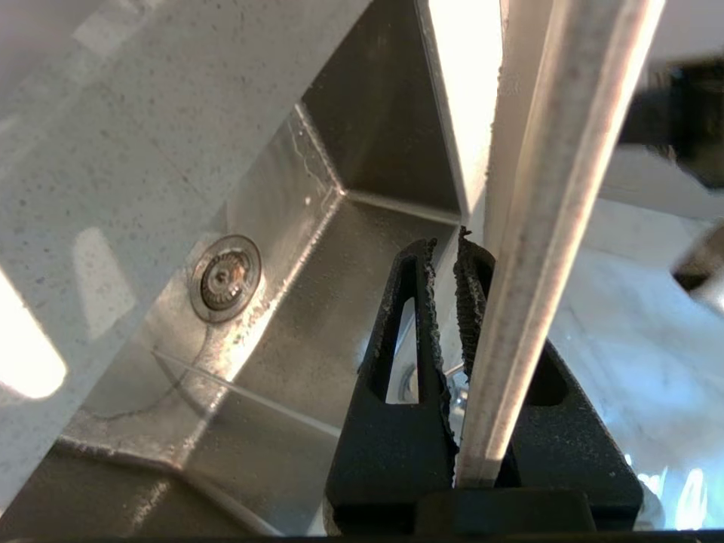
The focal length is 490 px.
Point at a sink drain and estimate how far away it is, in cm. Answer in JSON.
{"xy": [224, 281], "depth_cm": 62.1}
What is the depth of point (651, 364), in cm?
67.0
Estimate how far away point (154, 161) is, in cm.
23.9
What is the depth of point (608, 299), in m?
0.730
